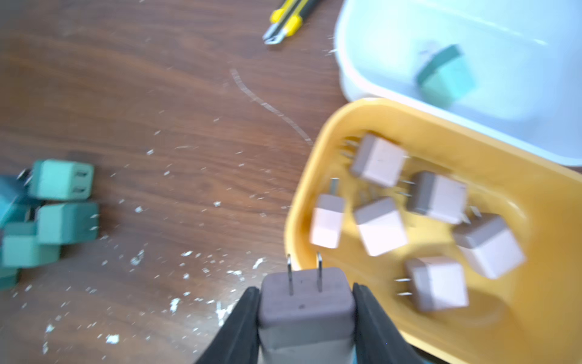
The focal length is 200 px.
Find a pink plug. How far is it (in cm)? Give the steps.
Position in the image: (305, 315)
Edge pixels: (258, 308), (355, 308)
Size in pixels = 355 - 258 = 97 px
Actual size ~ 3.6 cm
Depth = focal length * actual size / size in pixels = 200 * 3.6 / 97 = 7.4 cm
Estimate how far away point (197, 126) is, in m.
0.267
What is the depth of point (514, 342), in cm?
18.7
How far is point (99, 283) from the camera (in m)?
0.248
